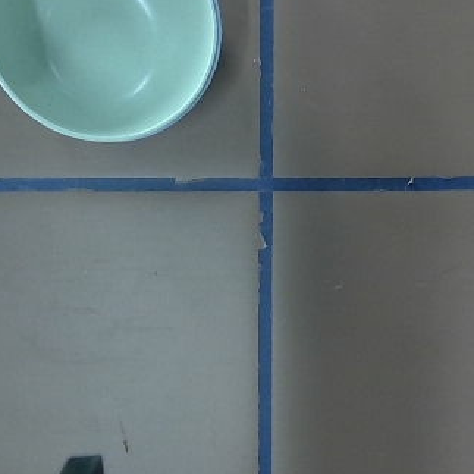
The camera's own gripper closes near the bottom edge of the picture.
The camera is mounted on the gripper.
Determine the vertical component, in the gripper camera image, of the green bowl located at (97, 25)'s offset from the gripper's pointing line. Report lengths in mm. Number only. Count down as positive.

-157

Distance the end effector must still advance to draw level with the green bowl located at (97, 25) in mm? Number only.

320

